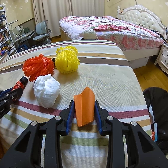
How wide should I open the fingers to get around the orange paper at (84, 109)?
1.1 in.

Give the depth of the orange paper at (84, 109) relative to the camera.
4.1 in.

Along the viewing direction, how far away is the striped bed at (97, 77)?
6.6 in.

